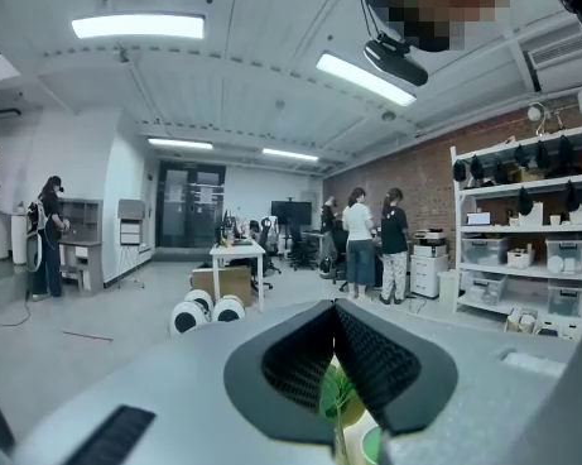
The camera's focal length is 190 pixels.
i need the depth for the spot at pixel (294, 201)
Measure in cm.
About 587.8cm.
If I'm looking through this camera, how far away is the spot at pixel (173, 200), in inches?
I'd say 200.7in.
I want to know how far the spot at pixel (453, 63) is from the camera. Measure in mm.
Its depth is about 1112mm.
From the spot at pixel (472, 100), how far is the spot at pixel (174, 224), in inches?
~278.9in
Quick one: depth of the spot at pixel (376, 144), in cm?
Its depth is about 369.3cm.
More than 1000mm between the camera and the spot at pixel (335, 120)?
yes
